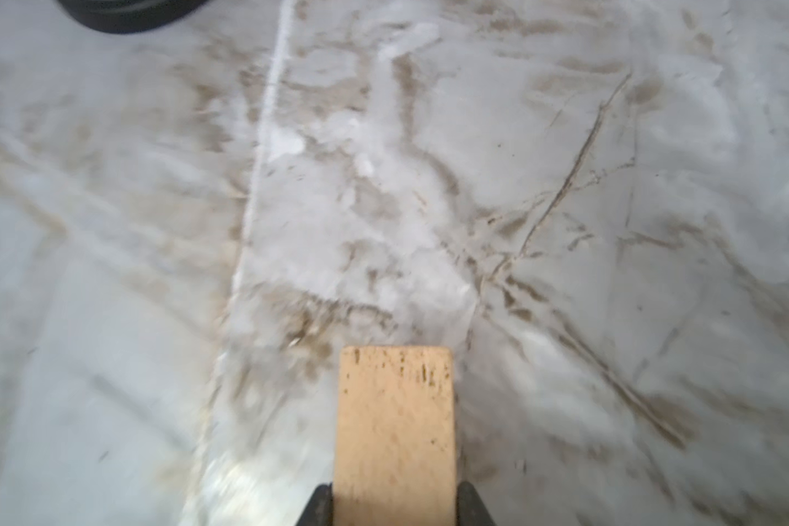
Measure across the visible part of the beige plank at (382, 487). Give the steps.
True span ~ 2.9 cm
Edge pixels: (333, 487), (456, 487)
Span in pixels = 456 - 333 = 123 px
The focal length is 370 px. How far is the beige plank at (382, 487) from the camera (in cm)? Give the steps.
Distance from the camera = focal length * true span / span in pixels = 370 * 2.9 / 123 = 8.7 cm
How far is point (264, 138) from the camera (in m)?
0.166
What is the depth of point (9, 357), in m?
0.154
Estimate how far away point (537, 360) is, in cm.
13.4
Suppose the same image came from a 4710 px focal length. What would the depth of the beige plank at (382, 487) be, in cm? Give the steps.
Distance from the camera = focal length * true span / span in pixels = 4710 * 2.9 / 123 = 111.0 cm
